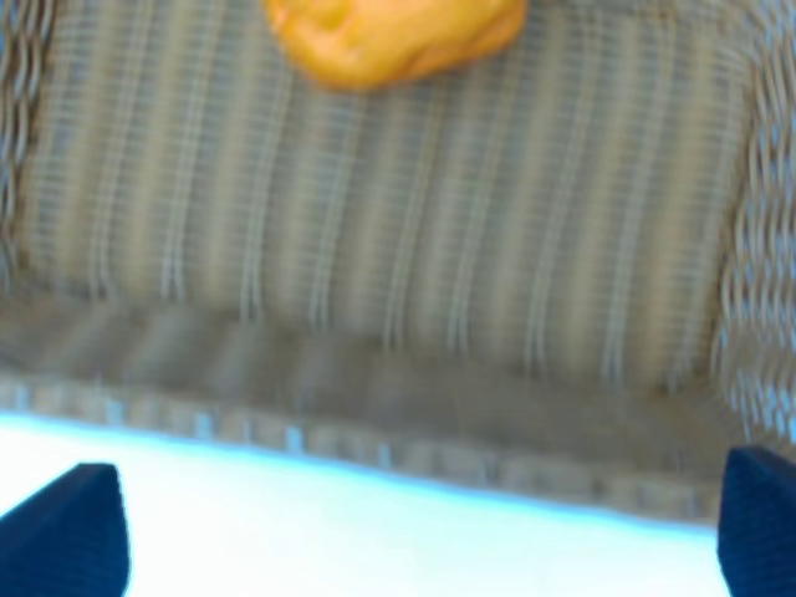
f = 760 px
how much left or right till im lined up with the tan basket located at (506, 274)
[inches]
Right by 1.5 inches.
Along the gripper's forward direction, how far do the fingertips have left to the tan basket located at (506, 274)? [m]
0.148 metres.
